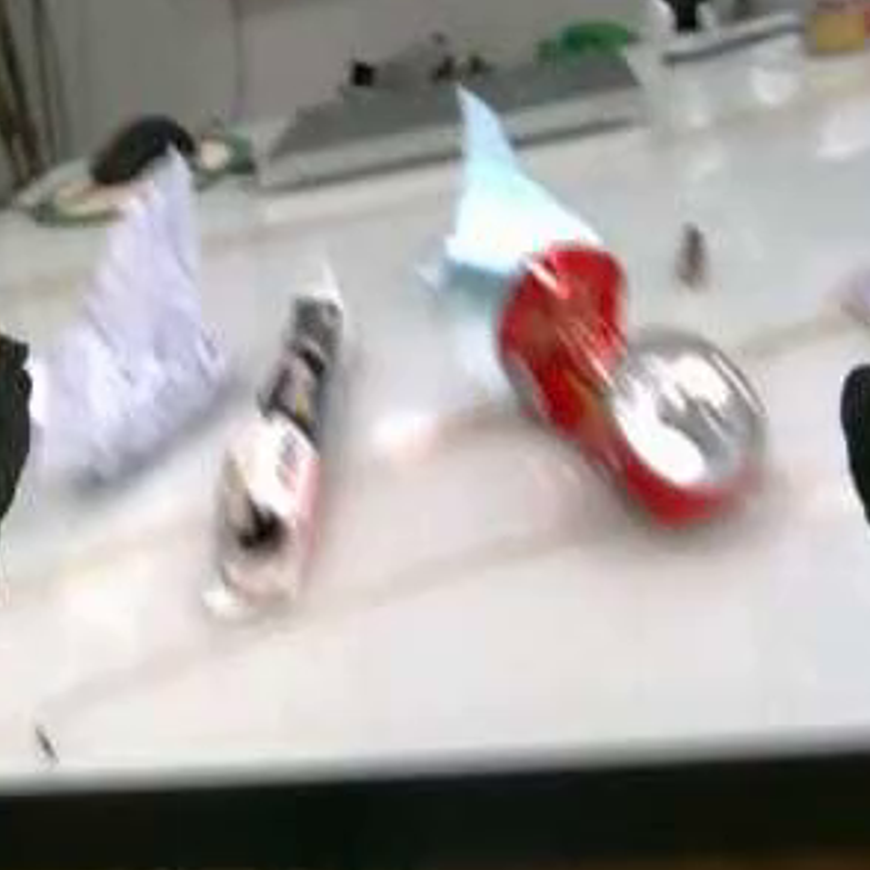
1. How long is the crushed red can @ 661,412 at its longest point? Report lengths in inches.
Somewhere around 4.4 in.
